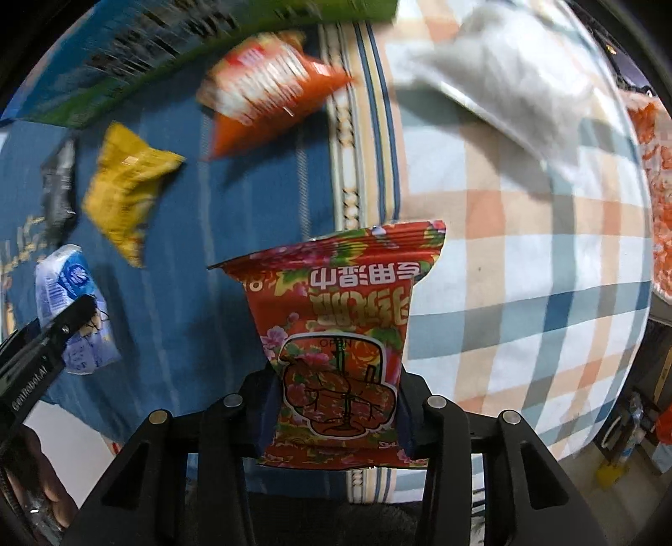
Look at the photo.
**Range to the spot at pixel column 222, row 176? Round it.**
Maybe 11cm.

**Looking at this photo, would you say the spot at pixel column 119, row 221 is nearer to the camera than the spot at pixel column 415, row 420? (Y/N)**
N.

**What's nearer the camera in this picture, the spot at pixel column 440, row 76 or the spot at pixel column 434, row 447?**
That would be the spot at pixel column 434, row 447.

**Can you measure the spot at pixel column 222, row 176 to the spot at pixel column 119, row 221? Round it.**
Roughly 7cm.

